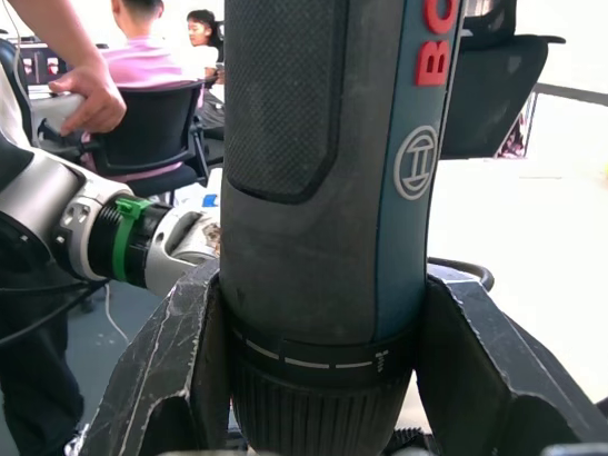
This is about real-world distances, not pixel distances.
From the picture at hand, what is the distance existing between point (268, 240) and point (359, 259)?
14 millimetres

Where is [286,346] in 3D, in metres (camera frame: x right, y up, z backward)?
(-0.003, -0.020, -0.073)

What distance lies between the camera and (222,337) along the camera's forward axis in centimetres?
8.1

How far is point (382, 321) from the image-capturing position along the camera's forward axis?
2.84 inches

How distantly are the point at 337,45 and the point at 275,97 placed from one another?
0.011 meters

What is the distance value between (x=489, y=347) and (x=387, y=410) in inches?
1.15

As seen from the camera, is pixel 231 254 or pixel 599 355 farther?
pixel 599 355

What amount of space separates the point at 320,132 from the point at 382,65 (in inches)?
0.48

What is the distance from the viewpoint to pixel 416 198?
0.222 feet

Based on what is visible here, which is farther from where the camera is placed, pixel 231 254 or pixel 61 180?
pixel 61 180

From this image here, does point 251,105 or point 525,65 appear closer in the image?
point 251,105

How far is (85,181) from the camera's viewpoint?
26.5 cm

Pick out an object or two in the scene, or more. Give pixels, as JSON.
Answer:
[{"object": "seated person", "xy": [141, 26]}]

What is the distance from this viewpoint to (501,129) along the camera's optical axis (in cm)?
105.2

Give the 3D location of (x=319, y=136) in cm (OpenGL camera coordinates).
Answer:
(0.2, 1.3, -6.0)

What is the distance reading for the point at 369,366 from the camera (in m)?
0.075

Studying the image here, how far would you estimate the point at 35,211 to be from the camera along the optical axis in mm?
243

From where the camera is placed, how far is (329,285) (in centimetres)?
6.7
